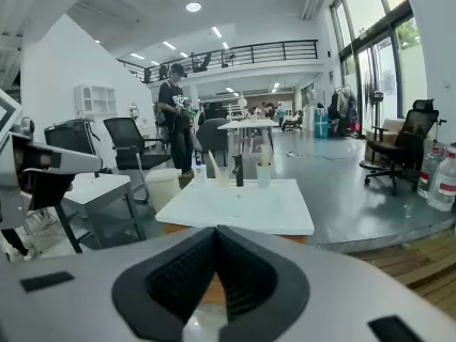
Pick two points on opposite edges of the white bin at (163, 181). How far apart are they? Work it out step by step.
True size: about 26.0 cm
Opposite edges: (150, 192), (179, 184)
Size in pixels = sqrt((179 - 150)^2 + (192 - 184)^2) = 30 px
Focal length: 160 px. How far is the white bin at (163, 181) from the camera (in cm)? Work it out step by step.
Depth = focal length * true size / size in pixels = 160 * 26.0 / 30 = 138.7 cm
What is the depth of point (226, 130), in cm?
202.9
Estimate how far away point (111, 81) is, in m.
3.62
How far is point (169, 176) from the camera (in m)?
1.31
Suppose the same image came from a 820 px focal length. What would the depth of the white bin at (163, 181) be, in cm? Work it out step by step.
Depth = focal length * true size / size in pixels = 820 * 26.0 / 30 = 710.7 cm
